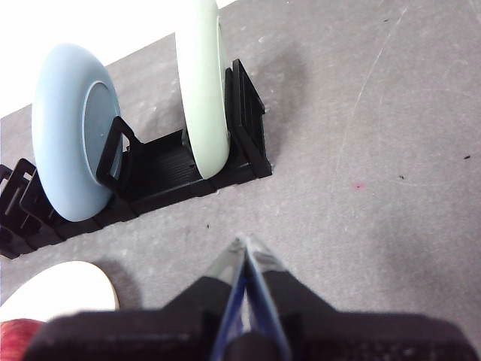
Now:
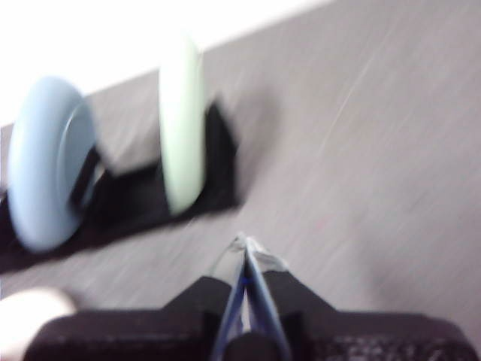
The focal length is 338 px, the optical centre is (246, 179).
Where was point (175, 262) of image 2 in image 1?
[205, 231]
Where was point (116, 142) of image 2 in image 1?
[140, 112]
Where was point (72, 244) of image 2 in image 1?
[106, 214]
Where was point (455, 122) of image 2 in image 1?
out of view
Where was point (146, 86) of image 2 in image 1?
[167, 51]
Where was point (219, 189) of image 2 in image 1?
[245, 155]
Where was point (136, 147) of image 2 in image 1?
[161, 115]
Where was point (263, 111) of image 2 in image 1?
[289, 69]
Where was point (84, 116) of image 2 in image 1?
[105, 87]
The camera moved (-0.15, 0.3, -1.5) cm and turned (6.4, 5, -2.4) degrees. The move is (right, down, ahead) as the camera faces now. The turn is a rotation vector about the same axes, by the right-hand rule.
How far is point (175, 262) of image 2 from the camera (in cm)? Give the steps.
In image 1: (205, 231)
Lens distortion: small
With the camera's turn undone = (205, 231) rotated by (-6.4, -5, 2.4) degrees = (170, 269)
Shift in y = 269 - 262 = 7 px, too small to triangulate
Depth ≈ 37.0 cm
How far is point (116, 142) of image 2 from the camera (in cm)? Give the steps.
In image 1: (140, 112)
Lens distortion: small
With the camera's turn undone = (140, 112) rotated by (-6.4, -5, 2.4) degrees = (111, 144)
Shift in x = 111 - 116 = -5 px, too small to triangulate
Depth ≈ 59.9 cm
